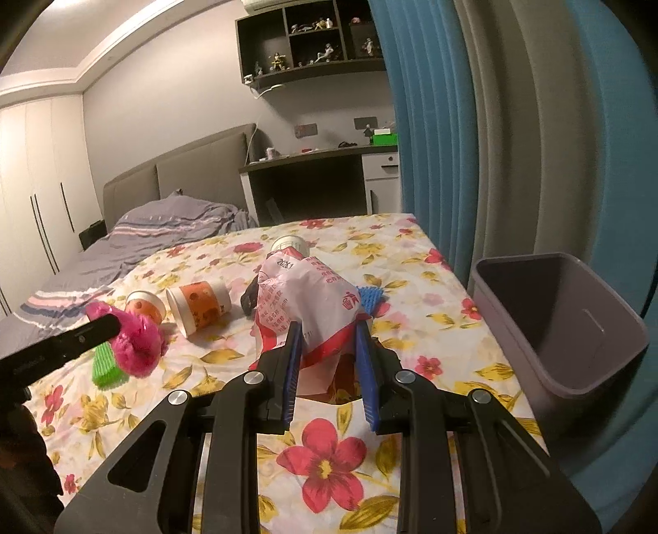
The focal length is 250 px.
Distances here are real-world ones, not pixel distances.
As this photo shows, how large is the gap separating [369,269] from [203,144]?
6.333 feet

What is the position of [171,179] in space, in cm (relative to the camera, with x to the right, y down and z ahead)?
(-129.7, -74.5, 172.9)

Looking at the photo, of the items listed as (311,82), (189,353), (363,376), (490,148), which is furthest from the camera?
(311,82)

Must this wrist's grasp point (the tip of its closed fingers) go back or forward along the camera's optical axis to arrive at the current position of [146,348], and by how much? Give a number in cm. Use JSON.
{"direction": "forward", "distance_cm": 3.6}

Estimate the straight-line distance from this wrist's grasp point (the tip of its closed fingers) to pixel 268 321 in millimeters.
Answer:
37

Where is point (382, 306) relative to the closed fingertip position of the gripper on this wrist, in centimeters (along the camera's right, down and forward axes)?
(7.2, 1.4, 20.2)

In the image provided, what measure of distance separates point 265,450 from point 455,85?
28.42 inches

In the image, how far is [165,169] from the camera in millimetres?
1729

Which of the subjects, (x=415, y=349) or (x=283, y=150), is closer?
(x=415, y=349)

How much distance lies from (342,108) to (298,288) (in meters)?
1.997

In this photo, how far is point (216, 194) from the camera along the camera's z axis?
1691mm

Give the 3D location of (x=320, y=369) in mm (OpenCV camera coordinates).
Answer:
(-4, 49, 117)

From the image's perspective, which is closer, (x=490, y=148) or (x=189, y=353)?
(x=189, y=353)

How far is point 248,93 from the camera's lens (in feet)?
5.309

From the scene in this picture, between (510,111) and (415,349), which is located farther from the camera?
(510,111)

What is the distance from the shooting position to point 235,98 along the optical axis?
1.630 meters

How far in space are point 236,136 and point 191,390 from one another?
1.866 meters

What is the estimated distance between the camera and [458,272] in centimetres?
65.2

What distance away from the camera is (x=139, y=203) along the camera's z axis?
69.97 inches

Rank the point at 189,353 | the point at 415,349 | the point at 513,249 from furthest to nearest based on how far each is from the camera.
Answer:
the point at 513,249, the point at 189,353, the point at 415,349

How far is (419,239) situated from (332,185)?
1.175 metres

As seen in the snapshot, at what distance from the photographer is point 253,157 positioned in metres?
1.678

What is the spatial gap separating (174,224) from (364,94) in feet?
5.565

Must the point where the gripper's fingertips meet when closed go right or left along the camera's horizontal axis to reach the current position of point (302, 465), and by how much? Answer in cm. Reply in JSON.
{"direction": "left", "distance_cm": 2.1}

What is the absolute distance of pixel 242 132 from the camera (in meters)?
1.642

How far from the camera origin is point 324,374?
0.116m

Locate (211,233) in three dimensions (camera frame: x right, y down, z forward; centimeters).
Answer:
(-64.8, -19.9, 131.7)
